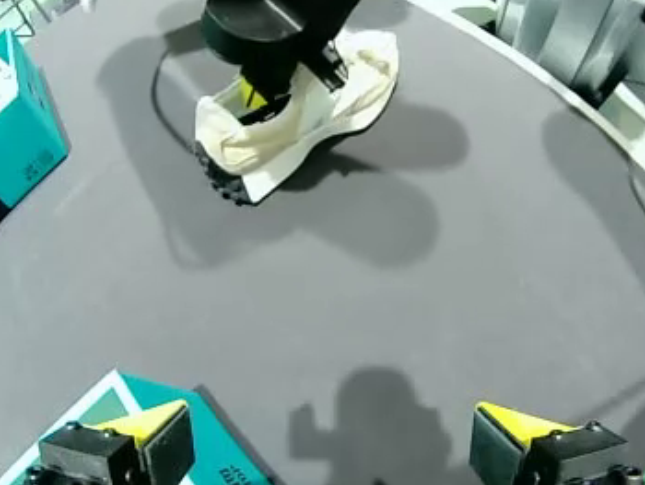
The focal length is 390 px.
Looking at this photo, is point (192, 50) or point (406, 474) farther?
point (192, 50)

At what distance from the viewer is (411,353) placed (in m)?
0.34

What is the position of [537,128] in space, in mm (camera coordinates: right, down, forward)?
(282, -158, 449)

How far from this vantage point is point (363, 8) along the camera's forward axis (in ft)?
1.92

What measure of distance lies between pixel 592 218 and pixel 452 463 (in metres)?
0.32

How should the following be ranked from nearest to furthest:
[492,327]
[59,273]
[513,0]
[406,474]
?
[406,474] < [492,327] < [59,273] < [513,0]

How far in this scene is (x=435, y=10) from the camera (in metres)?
0.58

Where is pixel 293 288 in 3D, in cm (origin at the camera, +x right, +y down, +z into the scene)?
(-2.7, 4.4, 37.1)

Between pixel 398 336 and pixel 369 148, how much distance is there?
0.22 metres

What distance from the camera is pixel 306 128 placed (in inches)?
15.45

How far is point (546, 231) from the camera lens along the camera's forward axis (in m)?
0.38

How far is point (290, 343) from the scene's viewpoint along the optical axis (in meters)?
0.35

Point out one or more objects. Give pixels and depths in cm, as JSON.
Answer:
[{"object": "shoe", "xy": [299, 113], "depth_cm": 36.8}]

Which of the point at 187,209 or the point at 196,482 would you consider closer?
the point at 196,482

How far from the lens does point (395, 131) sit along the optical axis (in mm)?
450

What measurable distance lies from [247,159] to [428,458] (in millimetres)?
327

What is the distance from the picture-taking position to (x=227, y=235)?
40.1 centimetres

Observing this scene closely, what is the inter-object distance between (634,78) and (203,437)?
1.30 m
